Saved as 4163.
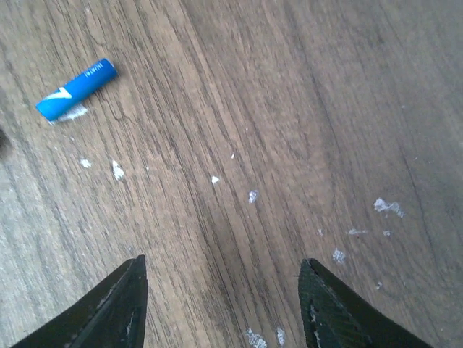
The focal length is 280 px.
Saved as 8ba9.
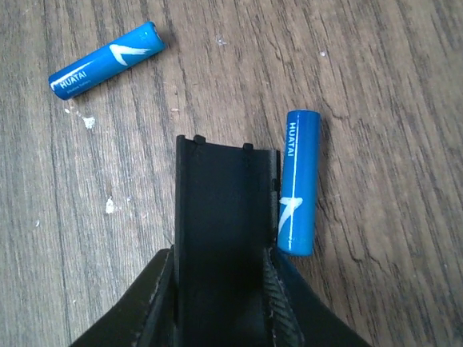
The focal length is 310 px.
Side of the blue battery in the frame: left.
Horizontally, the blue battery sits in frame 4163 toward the left.
